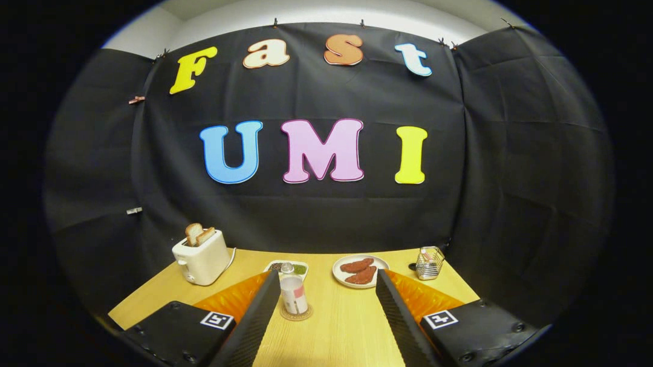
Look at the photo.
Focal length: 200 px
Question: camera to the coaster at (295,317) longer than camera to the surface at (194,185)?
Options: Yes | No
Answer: No

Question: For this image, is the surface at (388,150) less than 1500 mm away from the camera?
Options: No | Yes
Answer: Yes

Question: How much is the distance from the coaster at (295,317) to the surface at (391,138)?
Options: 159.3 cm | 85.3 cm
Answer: 85.3 cm

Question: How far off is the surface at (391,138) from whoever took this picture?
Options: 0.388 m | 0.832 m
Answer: 0.832 m

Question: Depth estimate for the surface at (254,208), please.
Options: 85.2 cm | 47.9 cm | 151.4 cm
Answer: 85.2 cm

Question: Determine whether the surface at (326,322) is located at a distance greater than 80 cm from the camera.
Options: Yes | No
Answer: No

